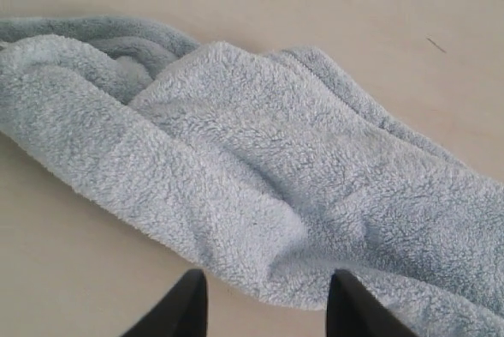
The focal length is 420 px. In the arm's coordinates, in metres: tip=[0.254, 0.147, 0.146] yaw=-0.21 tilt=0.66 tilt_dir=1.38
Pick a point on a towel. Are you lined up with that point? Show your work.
Towel: at (257, 163)
Where the gripper would land if lowered straight down: (269, 311)
Offset right in the picture: about -0.007 m
Offset up in the picture: about 0.077 m
Picture right, in the arm's axes = (cos(yaw), sin(yaw)) = (cos(-0.21), sin(-0.21)) = (0.978, -0.208)
Picture up, in the arm's axes = (-sin(yaw), cos(yaw)) = (0.208, 0.978)
Move = offset right * picture right + offset up * picture up = -0.007 * (0.978, -0.208) + 0.077 * (0.208, 0.978) = (0.009, 0.077) m
Goal = tip + move = (0.254, 0.147) + (0.009, 0.077) = (0.263, 0.224) m
Distance to move = sqrt(0.009^2 + 0.077^2) = 0.078 m
Lined up (within 0.02 m)? 0.078 >= 0.02, so no
